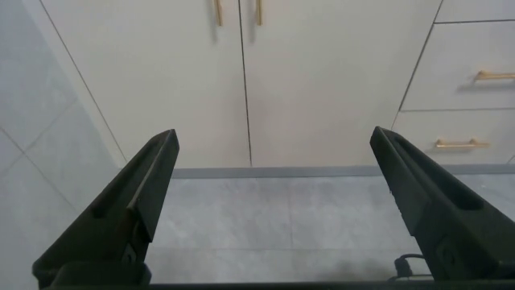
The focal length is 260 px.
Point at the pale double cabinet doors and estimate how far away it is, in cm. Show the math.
Location: (322, 72)
Endpoints: (85, 83), (407, 83)
Apparent size = 407 − 85 = 322 px
Actual size ≈ 81.1 cm
Distance from the camera = focal length × actual size ÷ apparent size = 260 × 81.1 ÷ 322 = 65.5 cm
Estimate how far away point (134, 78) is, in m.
0.639
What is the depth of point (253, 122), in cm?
73.1
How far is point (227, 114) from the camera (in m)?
0.714
